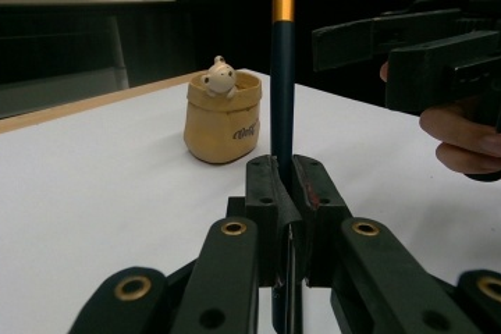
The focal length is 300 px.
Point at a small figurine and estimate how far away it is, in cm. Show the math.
Pixel: (217, 80)
Edge pixels: (219, 56), (219, 93)
Apparent size = 93 - 56 = 37 px
Physical size ≈ 3.4 cm
Depth = focal length × physical size / apparent size = 300 × 3.4 / 37 = 27.6 cm
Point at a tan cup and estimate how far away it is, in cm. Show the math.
Pixel: (221, 127)
Edge pixels: (187, 115), (258, 118)
Apparent size = √((258 - 187)² + (118 - 115)²) = 71 px
Physical size ≈ 7.3 cm
Depth = focal length × physical size / apparent size = 300 × 7.3 / 71 = 30.8 cm
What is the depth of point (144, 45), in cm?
167.7
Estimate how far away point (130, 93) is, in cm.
53.8
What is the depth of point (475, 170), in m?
0.201
